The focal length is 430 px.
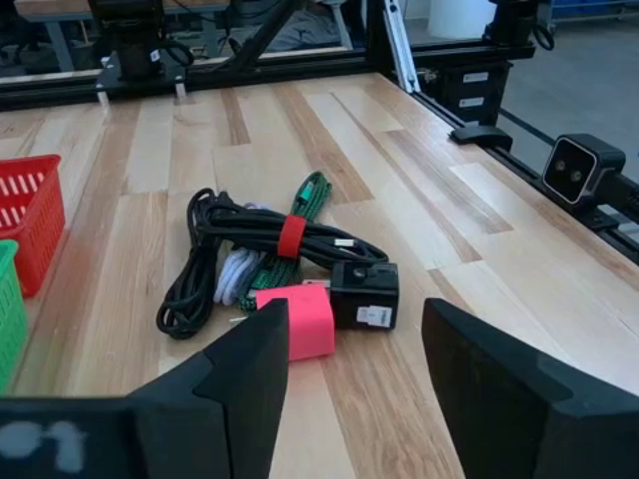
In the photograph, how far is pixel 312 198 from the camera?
1.164 feet

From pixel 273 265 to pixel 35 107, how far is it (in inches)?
20.31

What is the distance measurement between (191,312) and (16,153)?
36.8 cm

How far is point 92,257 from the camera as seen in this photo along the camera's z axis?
0.32 metres

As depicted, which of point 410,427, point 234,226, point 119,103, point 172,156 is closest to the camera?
point 410,427

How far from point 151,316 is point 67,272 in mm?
87

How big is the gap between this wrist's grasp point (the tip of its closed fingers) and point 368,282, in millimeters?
138

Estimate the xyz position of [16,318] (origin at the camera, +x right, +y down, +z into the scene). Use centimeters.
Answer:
(-17.0, 4.4, 23.9)

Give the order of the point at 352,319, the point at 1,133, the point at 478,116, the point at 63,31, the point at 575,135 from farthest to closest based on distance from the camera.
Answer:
1. the point at 63,31
2. the point at 478,116
3. the point at 1,133
4. the point at 575,135
5. the point at 352,319

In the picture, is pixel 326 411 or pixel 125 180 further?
pixel 125 180

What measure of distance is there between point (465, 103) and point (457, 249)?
46.9cm

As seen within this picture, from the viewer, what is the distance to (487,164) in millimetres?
422

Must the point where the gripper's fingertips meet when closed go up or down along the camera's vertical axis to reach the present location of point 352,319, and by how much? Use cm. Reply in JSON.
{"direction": "down", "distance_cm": 2.6}

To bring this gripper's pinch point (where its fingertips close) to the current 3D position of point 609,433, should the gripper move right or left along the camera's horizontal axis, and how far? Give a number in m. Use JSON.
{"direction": "right", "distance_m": 0.022}

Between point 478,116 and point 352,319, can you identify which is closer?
point 352,319

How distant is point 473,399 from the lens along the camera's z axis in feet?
0.26

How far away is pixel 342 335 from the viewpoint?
253 mm

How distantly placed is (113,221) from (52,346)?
0.439 feet

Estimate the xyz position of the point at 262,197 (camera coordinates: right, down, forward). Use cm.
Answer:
(-5.0, -3.7, 38.3)

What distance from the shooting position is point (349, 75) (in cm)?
67.1

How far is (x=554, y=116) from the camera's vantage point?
90.28 inches

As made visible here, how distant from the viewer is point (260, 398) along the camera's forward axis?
0.07 metres

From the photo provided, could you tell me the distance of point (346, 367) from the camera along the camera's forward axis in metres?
0.23

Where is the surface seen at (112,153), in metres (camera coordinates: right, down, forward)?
(-0.224, -0.093, 0.467)

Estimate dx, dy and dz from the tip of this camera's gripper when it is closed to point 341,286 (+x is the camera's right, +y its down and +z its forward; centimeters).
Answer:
(0.2, 0.6, 13.5)

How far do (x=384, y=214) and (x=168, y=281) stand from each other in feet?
0.57

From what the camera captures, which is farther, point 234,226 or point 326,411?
point 234,226
